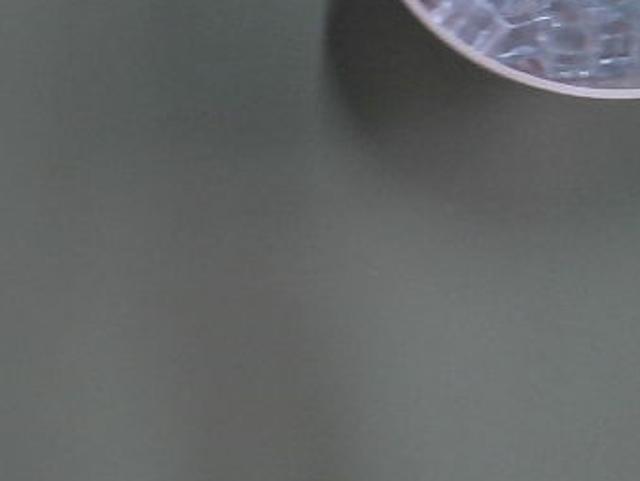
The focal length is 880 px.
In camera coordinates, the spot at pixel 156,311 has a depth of 44.9 cm.
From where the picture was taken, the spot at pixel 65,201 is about 44.9 cm away.
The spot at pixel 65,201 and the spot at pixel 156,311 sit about 7.5 cm from each other.
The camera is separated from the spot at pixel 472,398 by 44.9 cm.
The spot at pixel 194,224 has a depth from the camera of 44.8 cm.
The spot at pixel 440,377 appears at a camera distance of 44.9 cm.
